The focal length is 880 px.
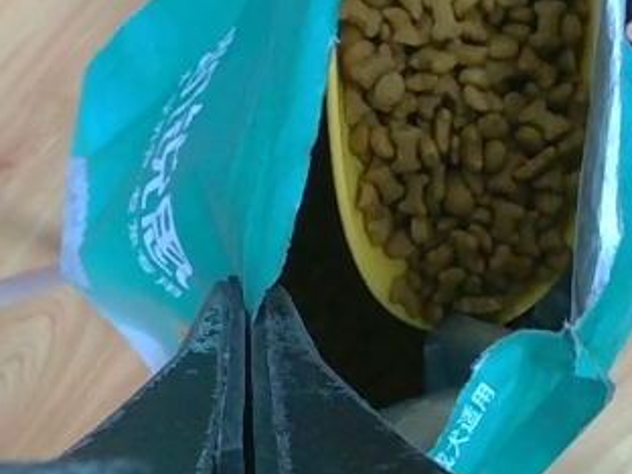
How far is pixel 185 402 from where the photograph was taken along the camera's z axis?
0.09m

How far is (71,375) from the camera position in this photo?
0.52m

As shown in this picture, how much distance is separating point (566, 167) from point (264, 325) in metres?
0.09

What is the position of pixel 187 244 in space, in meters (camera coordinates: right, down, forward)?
(-0.025, 0.001, 0.166)

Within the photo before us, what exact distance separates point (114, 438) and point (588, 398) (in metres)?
0.09

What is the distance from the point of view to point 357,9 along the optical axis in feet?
0.60

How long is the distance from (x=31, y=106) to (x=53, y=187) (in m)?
0.05

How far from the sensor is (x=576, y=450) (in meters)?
0.49

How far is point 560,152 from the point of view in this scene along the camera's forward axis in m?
0.18

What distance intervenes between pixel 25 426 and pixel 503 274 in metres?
0.42

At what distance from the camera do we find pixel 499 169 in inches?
7.22

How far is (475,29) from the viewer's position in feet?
0.59

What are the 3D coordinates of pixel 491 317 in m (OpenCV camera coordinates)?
(0.037, 0.017, 0.190)

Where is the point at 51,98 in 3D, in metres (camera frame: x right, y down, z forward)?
(-0.157, -0.083, 0.508)

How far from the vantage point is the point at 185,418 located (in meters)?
0.09

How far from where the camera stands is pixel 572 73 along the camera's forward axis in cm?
17.8
